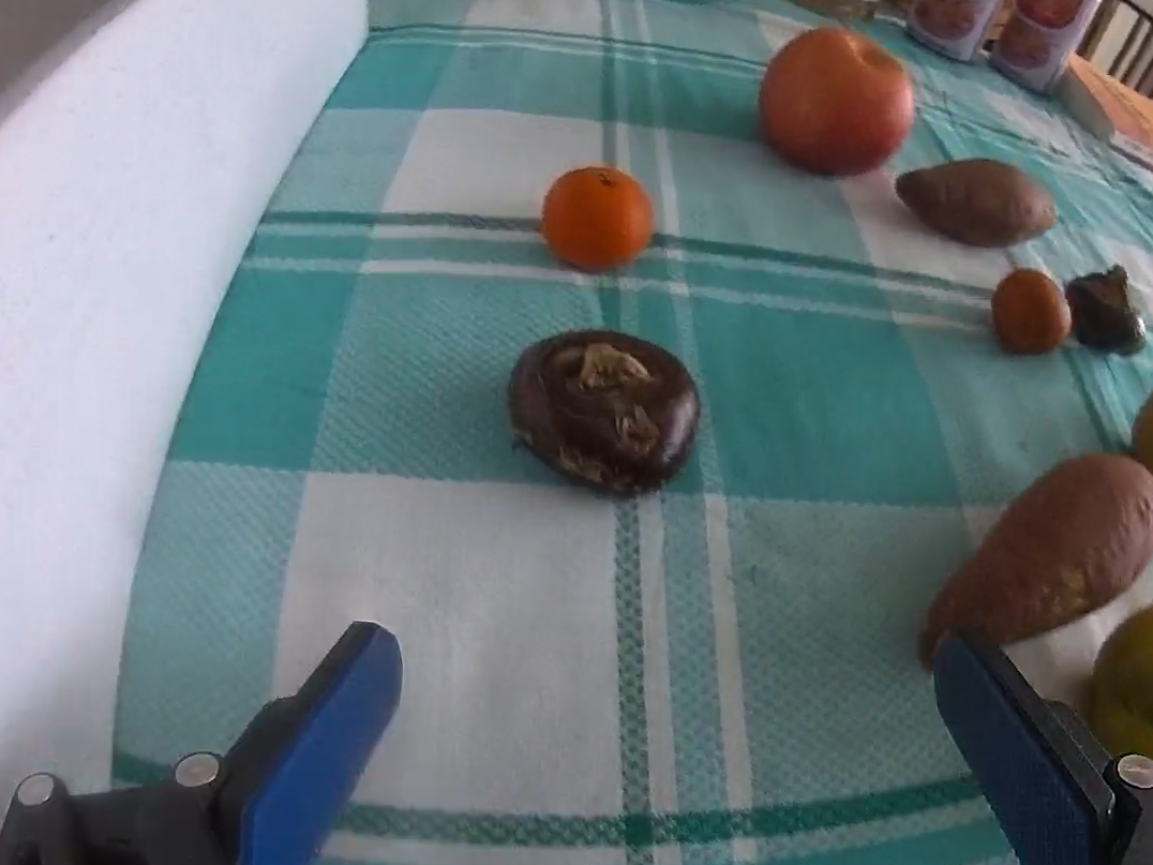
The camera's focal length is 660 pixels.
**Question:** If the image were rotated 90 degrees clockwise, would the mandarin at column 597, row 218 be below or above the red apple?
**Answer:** above

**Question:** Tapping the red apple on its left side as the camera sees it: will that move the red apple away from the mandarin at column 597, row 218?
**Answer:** yes

